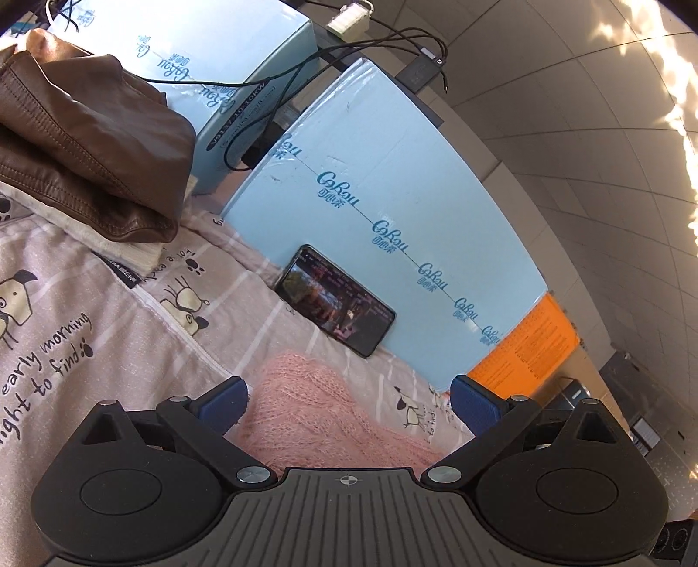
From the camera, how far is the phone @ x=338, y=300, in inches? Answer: 15.9 in.
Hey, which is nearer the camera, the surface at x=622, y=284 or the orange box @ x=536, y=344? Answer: The orange box @ x=536, y=344.
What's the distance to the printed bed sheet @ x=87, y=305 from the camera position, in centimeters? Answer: 14.5 cm.
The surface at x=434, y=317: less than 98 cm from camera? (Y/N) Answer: Y.
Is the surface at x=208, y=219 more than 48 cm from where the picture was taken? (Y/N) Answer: N.
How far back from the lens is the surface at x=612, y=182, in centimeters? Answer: 207.4 cm.
